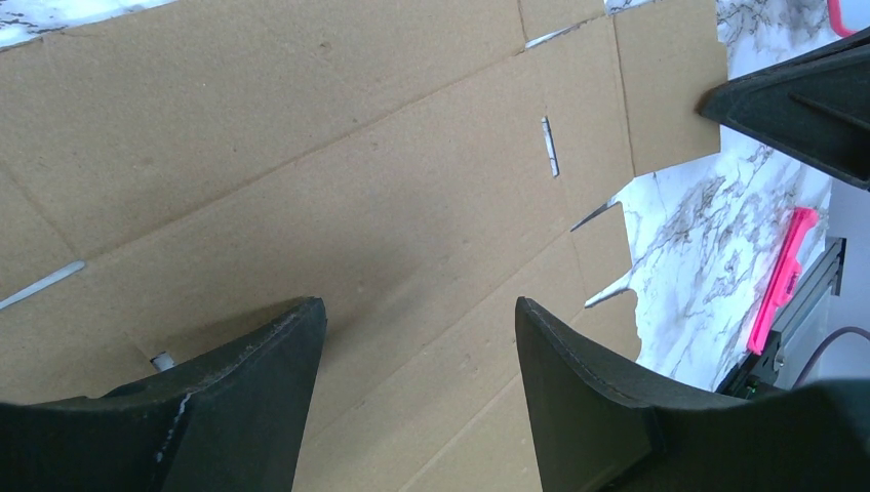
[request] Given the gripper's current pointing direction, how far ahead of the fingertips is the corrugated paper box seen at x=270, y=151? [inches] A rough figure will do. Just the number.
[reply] 1
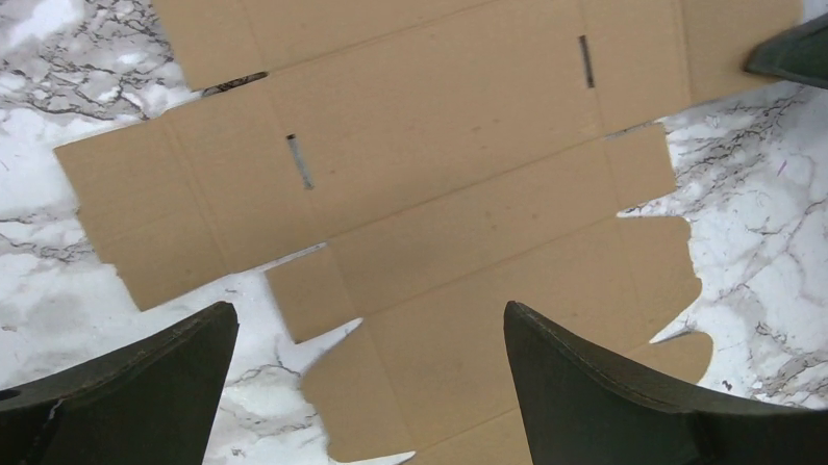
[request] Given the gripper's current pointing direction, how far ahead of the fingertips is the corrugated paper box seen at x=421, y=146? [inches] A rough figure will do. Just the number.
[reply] 5
